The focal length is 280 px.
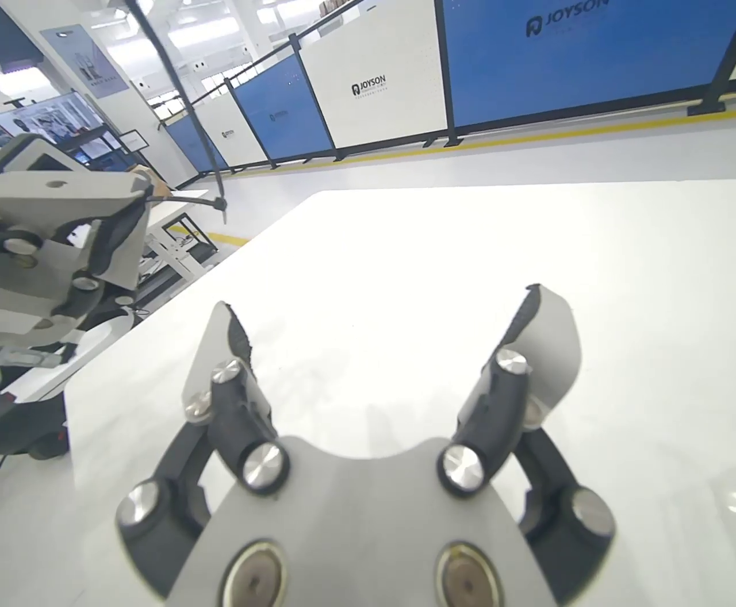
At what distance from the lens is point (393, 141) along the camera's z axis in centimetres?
255.2

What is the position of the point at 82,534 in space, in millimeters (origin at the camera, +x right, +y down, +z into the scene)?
(-244, 207, 210)

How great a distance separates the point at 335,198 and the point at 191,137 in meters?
4.623

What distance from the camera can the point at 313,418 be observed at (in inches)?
8.92

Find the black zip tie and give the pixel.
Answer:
(192, 122)

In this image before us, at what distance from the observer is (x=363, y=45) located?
2142 millimetres

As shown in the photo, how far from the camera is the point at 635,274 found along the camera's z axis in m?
0.226

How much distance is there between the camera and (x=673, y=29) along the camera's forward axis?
4.444ft

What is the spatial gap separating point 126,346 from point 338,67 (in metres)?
2.860

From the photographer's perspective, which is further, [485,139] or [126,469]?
[485,139]

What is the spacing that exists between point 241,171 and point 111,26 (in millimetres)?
2464

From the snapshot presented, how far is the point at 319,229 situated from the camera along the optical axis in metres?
0.489

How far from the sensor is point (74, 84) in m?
3.210

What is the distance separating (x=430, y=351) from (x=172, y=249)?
144.7 cm

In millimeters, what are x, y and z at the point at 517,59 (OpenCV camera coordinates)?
(978, -1549, 1753)

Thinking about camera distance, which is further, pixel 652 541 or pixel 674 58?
pixel 674 58

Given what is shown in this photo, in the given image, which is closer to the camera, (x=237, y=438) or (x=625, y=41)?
(x=237, y=438)

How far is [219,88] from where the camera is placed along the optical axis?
10.220 ft
